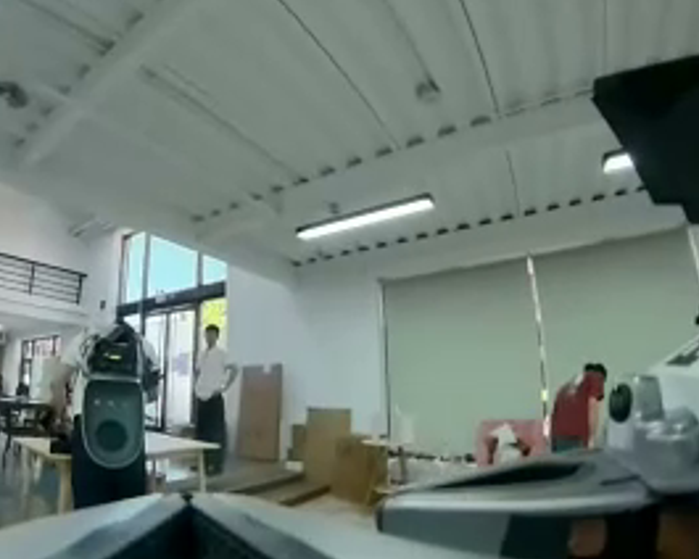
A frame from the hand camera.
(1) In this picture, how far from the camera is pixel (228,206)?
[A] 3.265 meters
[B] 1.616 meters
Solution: A
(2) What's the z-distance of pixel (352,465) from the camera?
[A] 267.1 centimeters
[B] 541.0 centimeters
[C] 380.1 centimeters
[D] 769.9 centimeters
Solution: C
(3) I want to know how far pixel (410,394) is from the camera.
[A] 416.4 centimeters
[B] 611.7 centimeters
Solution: A
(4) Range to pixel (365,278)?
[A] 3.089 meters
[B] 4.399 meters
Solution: B
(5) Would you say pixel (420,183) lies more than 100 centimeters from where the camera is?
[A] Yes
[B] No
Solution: A
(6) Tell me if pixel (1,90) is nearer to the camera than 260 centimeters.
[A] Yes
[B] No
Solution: A
